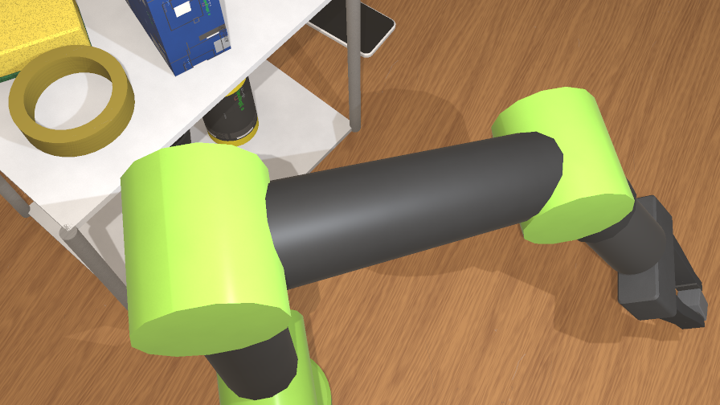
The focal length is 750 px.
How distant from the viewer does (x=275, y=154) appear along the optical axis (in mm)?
967

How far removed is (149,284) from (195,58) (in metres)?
0.348

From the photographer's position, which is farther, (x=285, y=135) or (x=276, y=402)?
(x=285, y=135)

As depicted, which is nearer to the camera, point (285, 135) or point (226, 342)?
point (226, 342)

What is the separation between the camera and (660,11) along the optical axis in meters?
1.077

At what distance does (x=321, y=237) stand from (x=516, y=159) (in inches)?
6.73

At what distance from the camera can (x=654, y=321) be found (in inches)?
34.54

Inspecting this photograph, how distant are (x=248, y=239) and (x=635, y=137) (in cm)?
73.1

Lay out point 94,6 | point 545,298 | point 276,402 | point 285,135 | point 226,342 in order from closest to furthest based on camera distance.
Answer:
point 226,342 → point 276,402 → point 94,6 → point 545,298 → point 285,135

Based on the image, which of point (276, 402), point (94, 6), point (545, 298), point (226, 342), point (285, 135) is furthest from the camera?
point (285, 135)

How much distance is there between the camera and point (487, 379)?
2.783ft

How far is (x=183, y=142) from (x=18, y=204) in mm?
216

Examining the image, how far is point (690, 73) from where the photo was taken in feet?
3.379

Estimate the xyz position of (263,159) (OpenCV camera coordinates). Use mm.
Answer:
(-123, -55, 964)

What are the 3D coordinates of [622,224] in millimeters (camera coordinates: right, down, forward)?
(213, 18, 611)

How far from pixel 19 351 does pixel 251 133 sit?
0.376 m

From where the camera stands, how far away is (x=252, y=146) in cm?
97.2

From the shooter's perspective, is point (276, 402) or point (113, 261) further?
point (113, 261)

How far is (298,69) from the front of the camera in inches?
40.73

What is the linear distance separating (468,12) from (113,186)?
627 millimetres

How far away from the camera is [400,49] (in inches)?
41.30

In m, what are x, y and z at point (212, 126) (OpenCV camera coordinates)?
(-0.183, -0.094, 0.934)

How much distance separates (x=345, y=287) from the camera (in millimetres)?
897
